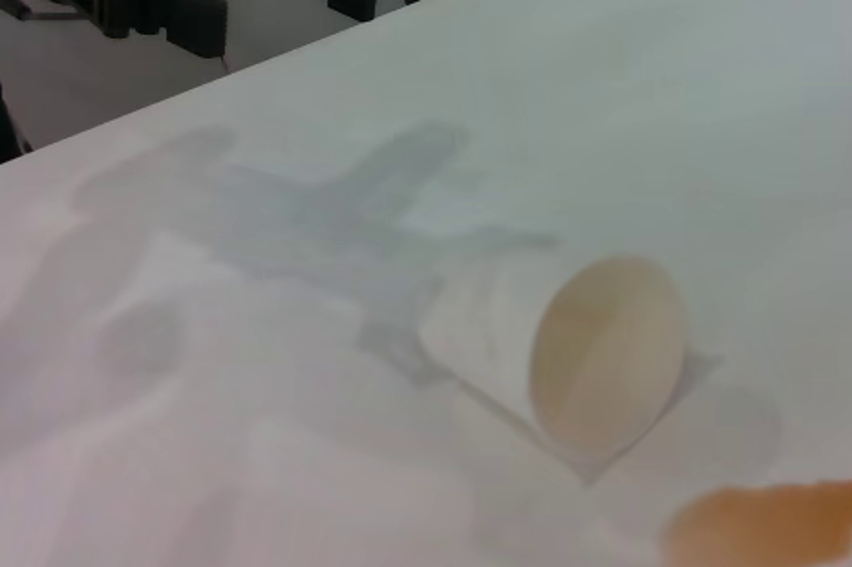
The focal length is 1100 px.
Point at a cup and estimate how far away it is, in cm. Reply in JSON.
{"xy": [571, 344], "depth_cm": 44.3}
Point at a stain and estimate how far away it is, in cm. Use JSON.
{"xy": [790, 527], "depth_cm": 35.6}
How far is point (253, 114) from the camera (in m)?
0.728
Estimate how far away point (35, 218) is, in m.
0.660
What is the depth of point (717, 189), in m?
0.536
